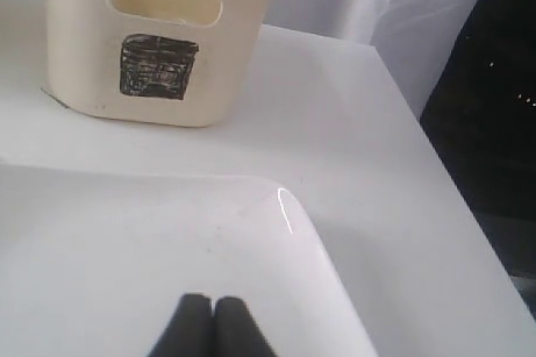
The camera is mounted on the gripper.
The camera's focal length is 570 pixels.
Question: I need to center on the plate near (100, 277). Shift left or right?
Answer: Left, judging by the image.

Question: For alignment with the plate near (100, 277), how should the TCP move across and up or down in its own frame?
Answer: You'd move 64 mm left and 100 mm down.

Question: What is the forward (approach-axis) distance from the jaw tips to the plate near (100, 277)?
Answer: The plate near (100, 277) is 199 mm ahead.

